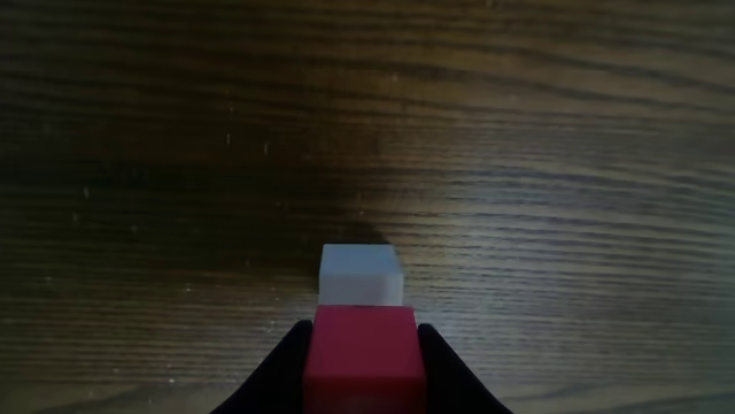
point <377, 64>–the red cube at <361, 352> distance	0.09 m.
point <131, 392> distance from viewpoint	0.15 m.
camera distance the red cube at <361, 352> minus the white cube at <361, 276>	-0.03 m.
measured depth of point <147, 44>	0.12 m.
